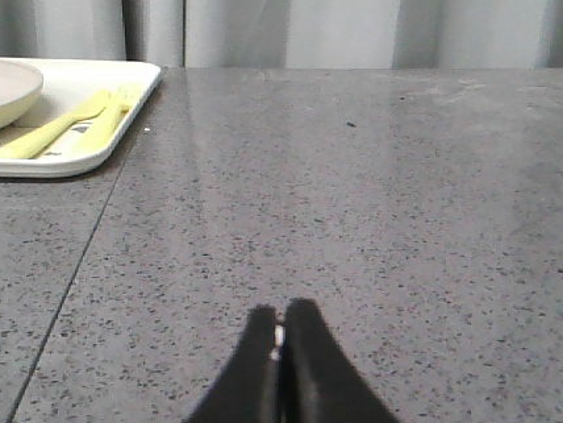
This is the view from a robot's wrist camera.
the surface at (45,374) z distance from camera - 249 millimetres
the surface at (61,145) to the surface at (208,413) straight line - 408 millimetres
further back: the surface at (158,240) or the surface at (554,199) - The surface at (554,199)
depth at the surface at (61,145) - 455 millimetres
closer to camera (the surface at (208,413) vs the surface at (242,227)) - The surface at (208,413)
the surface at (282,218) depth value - 369 millimetres
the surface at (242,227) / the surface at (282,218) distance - 25 millimetres
